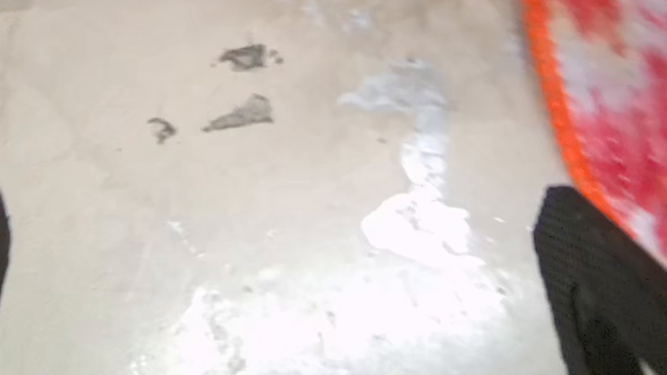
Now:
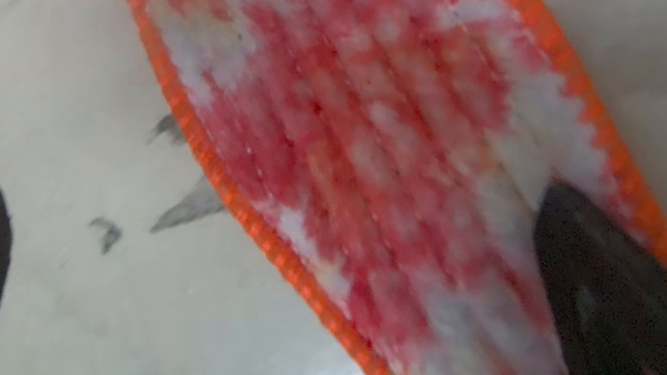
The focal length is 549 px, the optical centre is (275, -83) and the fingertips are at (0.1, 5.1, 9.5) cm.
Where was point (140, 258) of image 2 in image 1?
[189, 150]
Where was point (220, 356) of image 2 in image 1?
[244, 224]
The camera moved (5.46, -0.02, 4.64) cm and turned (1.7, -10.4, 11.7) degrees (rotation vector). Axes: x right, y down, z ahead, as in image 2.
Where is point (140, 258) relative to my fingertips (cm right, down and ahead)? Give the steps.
Match in image 1: (189, 150)
Lens distortion: small
With the camera's turn undone = (189, 150) rotated by (-1.7, 10.4, -11.7) degrees = (339, 171)
Shift in x = 339 - 140 = 199 px
Pixels from centre = 339 - 275 = 64 px
Depth = (focal length * move right - pixels from centre * move ahead) / shift = (549 * 5.46 - 64 * 4.64) / 199 = (2997.54 - 296.96) / 199 = 2700.58 / 199 = 13.6 cm
Right of the camera ≈ -3.3 cm
Down from the camera ≈ 7.9 cm
Offset = (right, down, depth) - fingertips = (-3.3, 7.9, 13.6) - (0.1, 5.1, 9.5) = (-3.4, 2.8, 4.1) cm
Would closing now pinch that exact spot? no
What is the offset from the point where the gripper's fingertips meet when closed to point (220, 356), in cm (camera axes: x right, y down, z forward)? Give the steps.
Match in image 1: (244, 224)
Lens distortion: small
With the camera's turn undone = (244, 224) rotated by (-1.7, 10.4, -11.7) degrees = (411, 241)
Shift in x = 411 - 220 = 191 px
Pixels from centre = 411 - 275 = 136 px
Depth = (focal length * move right - pixels from centre * move ahead) / shift = (549 * 5.46 - 136 * 4.64) / 191 = (2997.54 - 631.04) / 191 = 2366.5 / 191 = 12.4 cm
Right of the camera ≈ -1.2 cm
Down from the camera ≈ 9.3 cm
Offset = (right, down, depth) - fingertips = (-1.2, 9.3, 12.4) - (0.1, 5.1, 9.5) = (-1.3, 4.2, 2.9) cm
Would closing now pinch that exact spot? no
